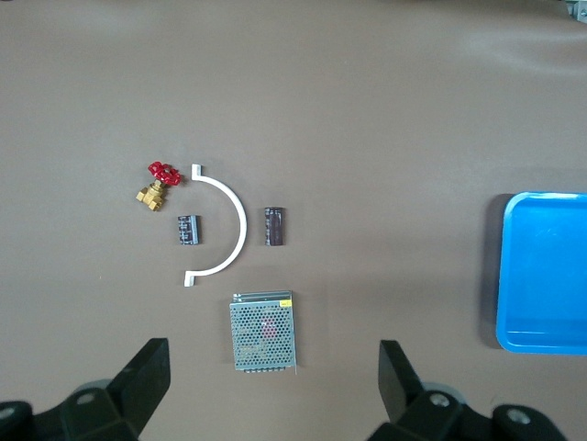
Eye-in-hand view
(1) Left of the end effector or right of it, where's the dark electrolytic capacitor at (273, 213)? Format: JSON
Solution: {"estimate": "left"}
(2) What is the depth value of the dark electrolytic capacitor at (273, 213)? (Unit: m) Format: JSON
Solution: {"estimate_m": 0.566}
